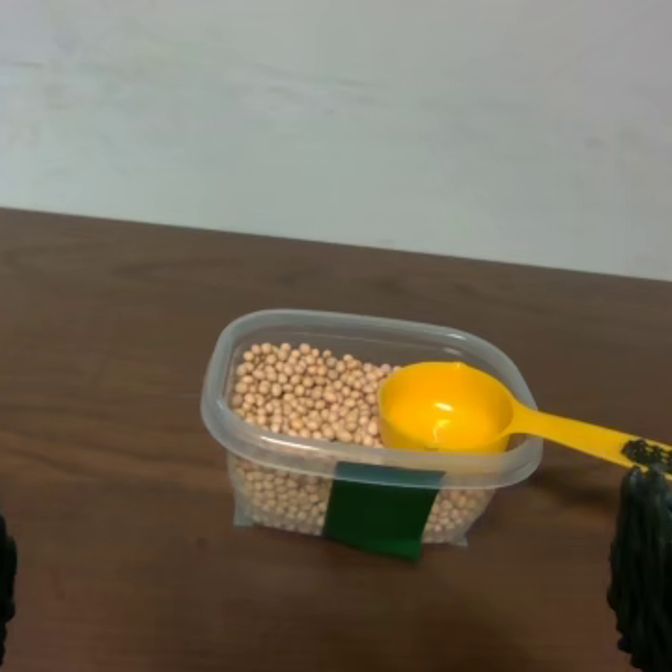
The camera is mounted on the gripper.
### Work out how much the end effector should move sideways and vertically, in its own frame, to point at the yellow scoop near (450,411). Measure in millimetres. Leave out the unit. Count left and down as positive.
-75, 91

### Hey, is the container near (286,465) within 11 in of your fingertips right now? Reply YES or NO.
YES

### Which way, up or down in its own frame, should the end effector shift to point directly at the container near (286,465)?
down

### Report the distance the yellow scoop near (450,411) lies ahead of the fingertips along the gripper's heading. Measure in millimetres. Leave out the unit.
189

